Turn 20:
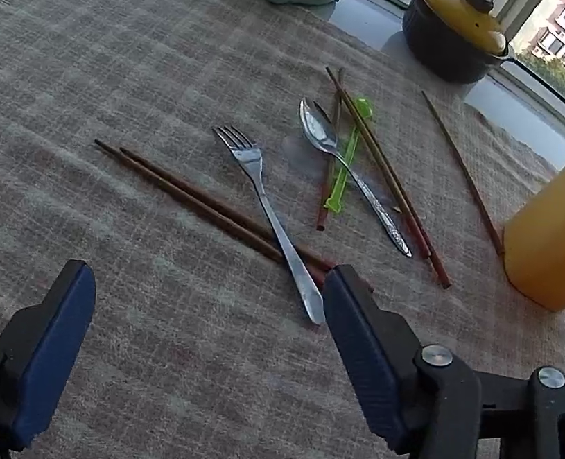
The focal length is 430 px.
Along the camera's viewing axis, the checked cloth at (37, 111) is twenty-eight centimetres out.
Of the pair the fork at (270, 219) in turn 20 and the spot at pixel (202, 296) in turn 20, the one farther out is the fork at (270, 219) in turn 20.
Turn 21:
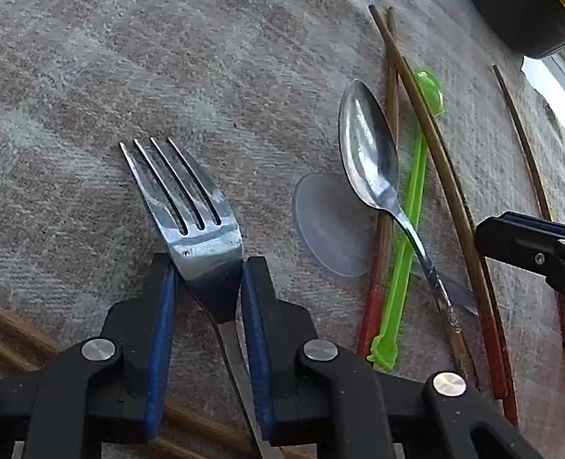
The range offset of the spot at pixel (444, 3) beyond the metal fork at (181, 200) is sixteen centimetres.
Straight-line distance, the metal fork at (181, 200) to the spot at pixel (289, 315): five centimetres.
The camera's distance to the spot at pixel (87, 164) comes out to twelve centimetres.
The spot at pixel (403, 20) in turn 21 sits twenty-four centimetres from the camera.
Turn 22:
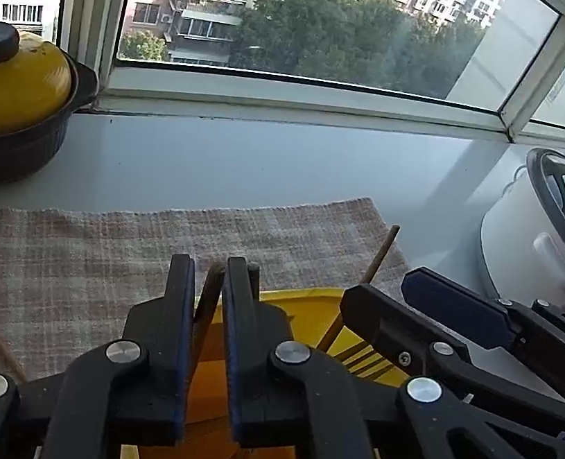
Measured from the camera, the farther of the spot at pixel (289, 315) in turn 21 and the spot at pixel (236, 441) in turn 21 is the spot at pixel (236, 441) in turn 21.
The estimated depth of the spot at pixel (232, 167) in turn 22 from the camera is forty-six centimetres.
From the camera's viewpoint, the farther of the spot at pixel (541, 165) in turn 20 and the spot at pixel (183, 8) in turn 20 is the spot at pixel (541, 165) in turn 20.
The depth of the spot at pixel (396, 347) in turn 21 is seventeen centimetres.
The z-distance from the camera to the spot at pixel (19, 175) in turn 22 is thirty-two centimetres.
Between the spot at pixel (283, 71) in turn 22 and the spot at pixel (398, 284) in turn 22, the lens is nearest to the spot at pixel (398, 284) in turn 22.
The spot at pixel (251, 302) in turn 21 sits ten centimetres from the camera.
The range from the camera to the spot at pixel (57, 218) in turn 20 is twenty-six centimetres.
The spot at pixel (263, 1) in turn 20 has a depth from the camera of forty-seven centimetres.
